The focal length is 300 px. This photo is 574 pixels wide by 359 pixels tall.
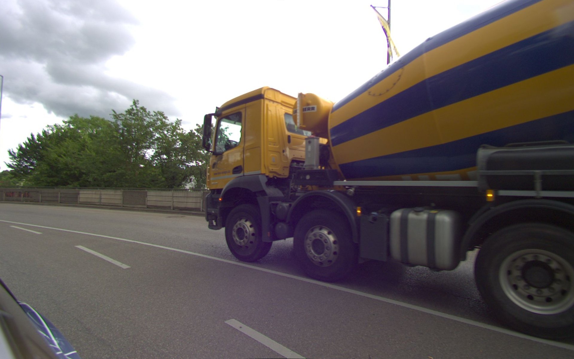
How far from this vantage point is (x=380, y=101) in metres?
4.70

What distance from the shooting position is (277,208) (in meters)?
5.55

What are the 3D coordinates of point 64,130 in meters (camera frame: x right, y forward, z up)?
(-27.06, 37.01, 5.81)

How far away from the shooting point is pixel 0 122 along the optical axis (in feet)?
82.8

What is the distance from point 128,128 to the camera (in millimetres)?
24840

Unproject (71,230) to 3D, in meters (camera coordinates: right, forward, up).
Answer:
(-6.71, 9.48, -1.60)

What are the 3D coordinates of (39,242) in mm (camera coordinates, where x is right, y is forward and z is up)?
(-6274, 7693, -1600)

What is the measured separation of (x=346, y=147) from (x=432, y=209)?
250 centimetres

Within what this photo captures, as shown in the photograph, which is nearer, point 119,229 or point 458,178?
point 458,178

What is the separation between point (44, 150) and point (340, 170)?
135 feet

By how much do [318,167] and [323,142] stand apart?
453 mm

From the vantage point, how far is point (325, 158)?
510 centimetres

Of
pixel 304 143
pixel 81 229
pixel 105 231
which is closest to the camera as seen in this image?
pixel 304 143

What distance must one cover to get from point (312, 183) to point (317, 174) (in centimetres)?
31

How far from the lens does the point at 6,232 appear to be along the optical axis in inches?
371

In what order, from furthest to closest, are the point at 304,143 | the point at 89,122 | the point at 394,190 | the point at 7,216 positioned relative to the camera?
the point at 89,122 > the point at 7,216 > the point at 304,143 > the point at 394,190

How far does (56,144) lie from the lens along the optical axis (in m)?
36.0

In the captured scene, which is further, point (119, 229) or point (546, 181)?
point (119, 229)

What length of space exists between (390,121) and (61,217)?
580 inches

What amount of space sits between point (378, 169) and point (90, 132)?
42.5 meters

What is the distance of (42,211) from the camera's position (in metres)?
16.7

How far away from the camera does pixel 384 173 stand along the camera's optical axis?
392 centimetres

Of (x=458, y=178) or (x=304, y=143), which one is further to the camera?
(x=304, y=143)
